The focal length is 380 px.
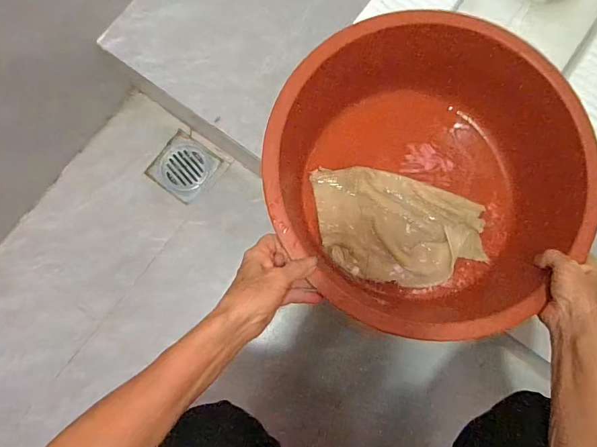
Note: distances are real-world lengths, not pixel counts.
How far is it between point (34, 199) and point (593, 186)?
0.85 m

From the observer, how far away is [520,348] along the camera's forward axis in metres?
0.62

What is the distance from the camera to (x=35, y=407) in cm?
65.0

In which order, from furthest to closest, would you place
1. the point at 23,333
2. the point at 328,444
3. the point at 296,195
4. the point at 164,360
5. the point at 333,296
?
1. the point at 23,333
2. the point at 328,444
3. the point at 296,195
4. the point at 333,296
5. the point at 164,360

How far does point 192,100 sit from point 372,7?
1.049 feet

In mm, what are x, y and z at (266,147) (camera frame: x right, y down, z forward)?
(-35, -86, 440)

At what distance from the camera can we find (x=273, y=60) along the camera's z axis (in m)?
0.60

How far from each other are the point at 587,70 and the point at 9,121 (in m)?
0.91

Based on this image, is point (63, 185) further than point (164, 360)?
Yes

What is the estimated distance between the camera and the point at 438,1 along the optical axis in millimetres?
624

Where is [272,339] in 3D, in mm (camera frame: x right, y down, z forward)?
(-42, 196, 652)

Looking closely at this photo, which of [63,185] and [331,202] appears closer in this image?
[331,202]

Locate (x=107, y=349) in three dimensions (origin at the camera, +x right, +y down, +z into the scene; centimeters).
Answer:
(-32.1, 21.4, 66.9)

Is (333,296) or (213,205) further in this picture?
(213,205)

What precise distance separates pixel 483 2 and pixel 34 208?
0.93 metres

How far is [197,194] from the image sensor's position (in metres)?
0.71

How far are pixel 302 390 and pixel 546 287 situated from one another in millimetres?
405

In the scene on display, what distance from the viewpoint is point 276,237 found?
428mm

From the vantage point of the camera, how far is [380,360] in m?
0.64

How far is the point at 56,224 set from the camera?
0.70 m

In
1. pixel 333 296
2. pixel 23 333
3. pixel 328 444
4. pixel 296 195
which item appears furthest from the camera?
pixel 23 333

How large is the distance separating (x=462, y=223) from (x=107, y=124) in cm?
64.8

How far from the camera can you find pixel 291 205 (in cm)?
52.7
